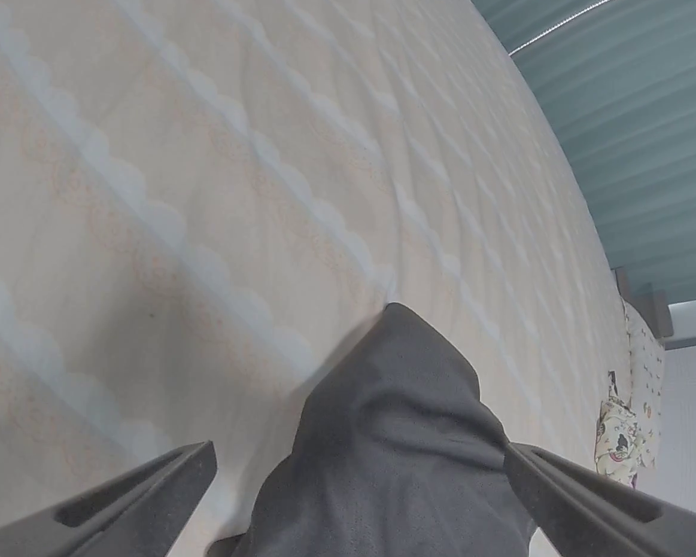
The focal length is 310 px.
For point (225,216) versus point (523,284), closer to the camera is point (225,216).
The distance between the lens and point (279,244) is 17 centimeters.
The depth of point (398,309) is 20 centimeters.
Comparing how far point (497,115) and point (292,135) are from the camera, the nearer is point (292,135).
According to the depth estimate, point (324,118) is 21 centimeters from the camera.
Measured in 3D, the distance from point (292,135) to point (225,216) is 8 centimeters.
